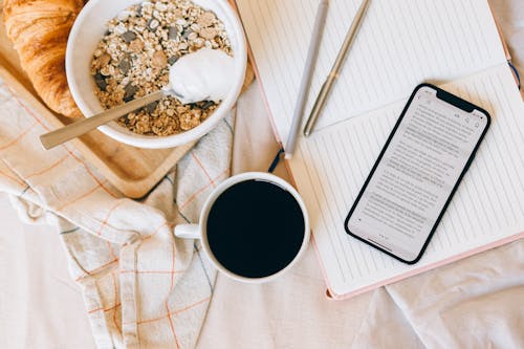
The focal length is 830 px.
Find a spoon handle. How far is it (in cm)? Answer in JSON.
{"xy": [95, 121], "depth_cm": 64.2}
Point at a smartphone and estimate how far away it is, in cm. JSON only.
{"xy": [417, 172], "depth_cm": 70.3}
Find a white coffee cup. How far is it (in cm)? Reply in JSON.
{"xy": [209, 205], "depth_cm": 68.4}
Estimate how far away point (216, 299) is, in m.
0.732
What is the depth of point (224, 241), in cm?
68.5
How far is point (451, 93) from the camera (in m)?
0.703
